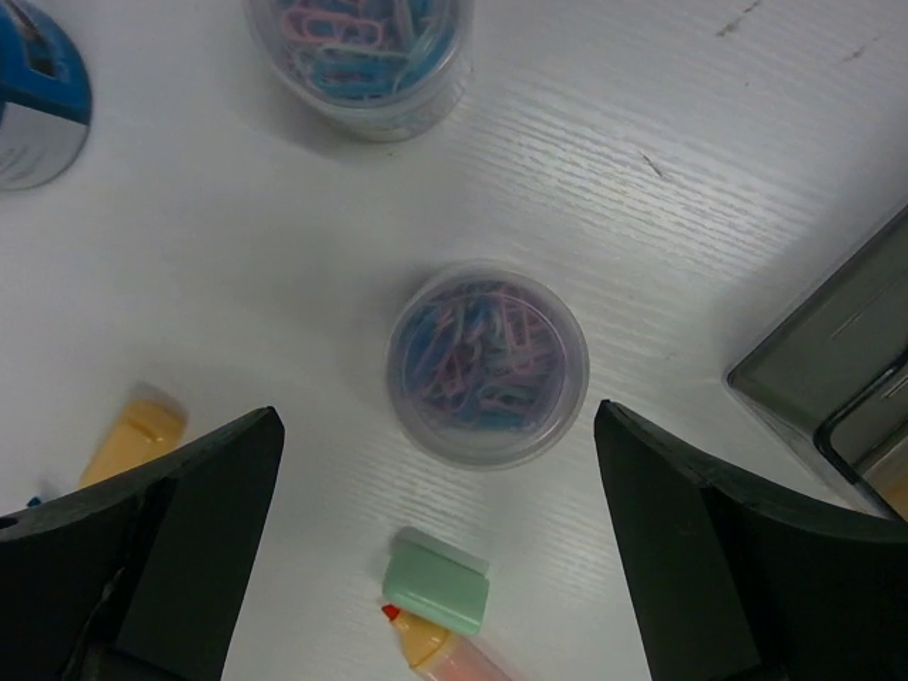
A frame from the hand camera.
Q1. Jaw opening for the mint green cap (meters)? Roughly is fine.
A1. 0.02 m

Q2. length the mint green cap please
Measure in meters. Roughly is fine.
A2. 0.04 m

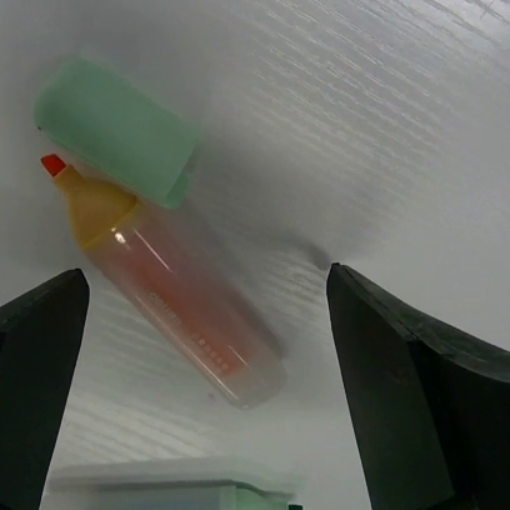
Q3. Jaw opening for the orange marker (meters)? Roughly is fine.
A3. 0.02 m

